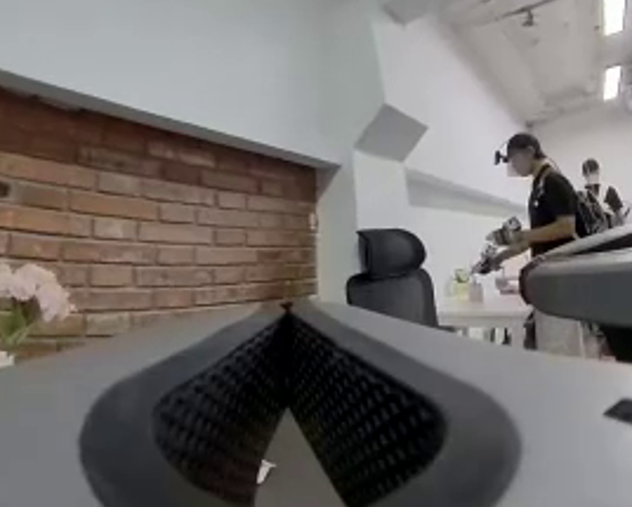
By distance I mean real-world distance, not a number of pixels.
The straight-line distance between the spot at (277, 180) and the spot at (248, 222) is 209 millimeters.
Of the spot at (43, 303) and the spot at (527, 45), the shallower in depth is the spot at (43, 303).
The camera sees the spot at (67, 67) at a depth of 596 millimeters.
